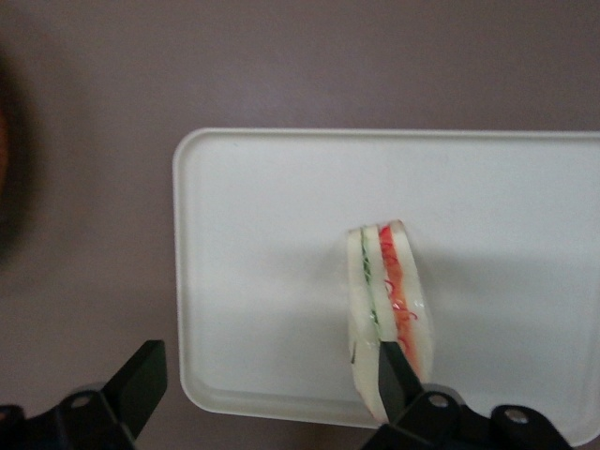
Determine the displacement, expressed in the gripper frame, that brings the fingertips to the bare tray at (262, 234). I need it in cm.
2.3cm left, 2.0cm up, 17.2cm forward
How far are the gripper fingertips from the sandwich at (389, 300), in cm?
13.3cm
